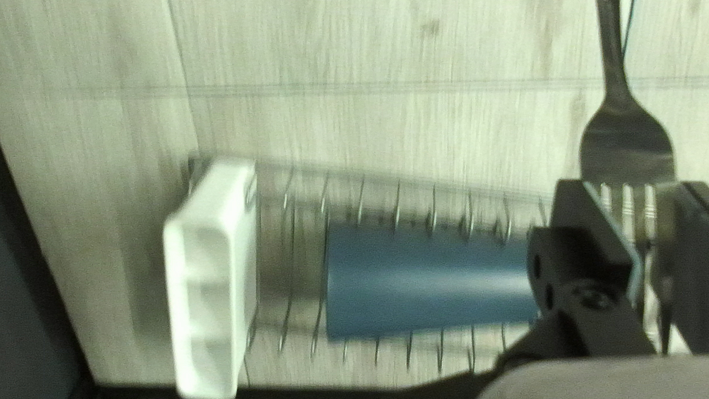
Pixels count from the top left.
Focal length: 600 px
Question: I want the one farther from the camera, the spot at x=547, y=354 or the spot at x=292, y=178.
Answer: the spot at x=292, y=178

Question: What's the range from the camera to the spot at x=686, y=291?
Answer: 131 millimeters

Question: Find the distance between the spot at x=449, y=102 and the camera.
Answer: 431 millimeters

